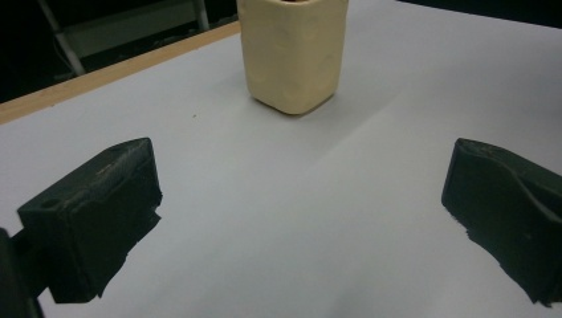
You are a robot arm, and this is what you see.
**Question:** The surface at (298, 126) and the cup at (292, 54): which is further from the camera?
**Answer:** the surface at (298, 126)

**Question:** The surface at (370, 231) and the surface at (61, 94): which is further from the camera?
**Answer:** the surface at (61, 94)

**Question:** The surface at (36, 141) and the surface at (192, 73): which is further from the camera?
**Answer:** the surface at (192, 73)

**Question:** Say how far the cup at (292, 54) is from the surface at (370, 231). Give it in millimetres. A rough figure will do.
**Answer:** approximately 157 mm

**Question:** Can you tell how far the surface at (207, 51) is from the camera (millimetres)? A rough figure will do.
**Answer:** approximately 427 mm

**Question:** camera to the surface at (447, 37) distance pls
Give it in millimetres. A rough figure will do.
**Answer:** approximately 437 mm

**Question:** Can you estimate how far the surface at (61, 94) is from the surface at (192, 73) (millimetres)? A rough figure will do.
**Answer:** approximately 181 mm

